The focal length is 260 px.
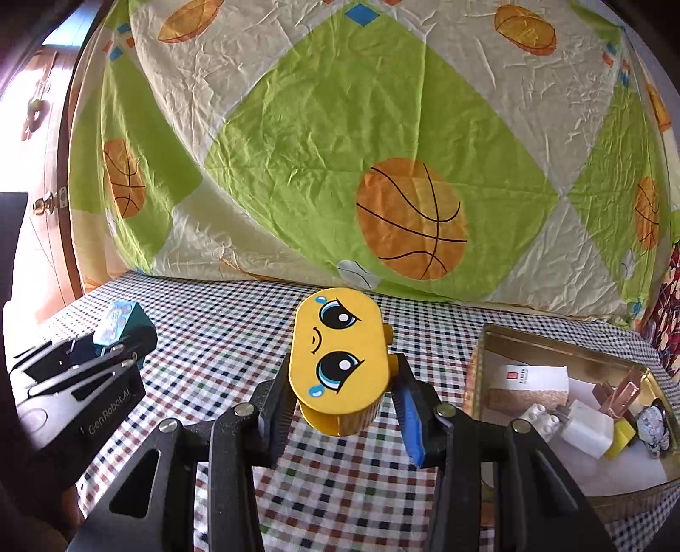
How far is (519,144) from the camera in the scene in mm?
257

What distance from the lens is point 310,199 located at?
12.85 inches

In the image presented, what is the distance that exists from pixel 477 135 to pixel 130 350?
1.352 ft

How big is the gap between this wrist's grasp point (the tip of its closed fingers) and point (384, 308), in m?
0.251

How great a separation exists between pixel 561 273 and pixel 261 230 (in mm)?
490

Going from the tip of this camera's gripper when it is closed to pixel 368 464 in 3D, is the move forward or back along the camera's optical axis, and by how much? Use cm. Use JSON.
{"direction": "forward", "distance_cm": 2.8}

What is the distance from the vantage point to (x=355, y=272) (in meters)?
0.380

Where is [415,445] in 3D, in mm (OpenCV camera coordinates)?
(22, 47, 69)

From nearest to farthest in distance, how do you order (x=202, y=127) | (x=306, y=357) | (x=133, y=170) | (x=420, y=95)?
(x=306, y=357) < (x=420, y=95) < (x=202, y=127) < (x=133, y=170)

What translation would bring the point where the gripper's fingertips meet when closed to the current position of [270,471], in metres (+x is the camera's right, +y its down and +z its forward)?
(-0.051, 0.087, 0.016)

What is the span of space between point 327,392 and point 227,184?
0.358 metres

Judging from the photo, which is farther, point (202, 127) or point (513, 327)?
point (513, 327)

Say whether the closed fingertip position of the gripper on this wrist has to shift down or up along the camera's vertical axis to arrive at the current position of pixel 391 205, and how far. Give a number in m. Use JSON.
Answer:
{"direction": "up", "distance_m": 0.147}

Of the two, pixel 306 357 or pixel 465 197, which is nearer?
pixel 306 357

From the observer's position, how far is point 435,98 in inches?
9.88

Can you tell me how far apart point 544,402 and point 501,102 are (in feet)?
1.198

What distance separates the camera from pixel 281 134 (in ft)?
0.953

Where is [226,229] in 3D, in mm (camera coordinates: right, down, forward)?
(-184, -100, 377)

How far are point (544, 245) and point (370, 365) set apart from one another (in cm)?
37.9

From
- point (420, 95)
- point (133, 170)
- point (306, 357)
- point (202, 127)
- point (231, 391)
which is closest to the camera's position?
point (306, 357)

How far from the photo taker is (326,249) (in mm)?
362

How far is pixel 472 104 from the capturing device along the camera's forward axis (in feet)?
0.808

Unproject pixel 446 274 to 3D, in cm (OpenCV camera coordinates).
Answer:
(14.5, -2.6, 34.6)

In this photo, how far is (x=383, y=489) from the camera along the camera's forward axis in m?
0.139

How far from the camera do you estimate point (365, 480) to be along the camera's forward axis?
0.145 m

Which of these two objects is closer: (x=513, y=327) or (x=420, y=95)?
(x=420, y=95)

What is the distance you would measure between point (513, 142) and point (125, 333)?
45.9 cm
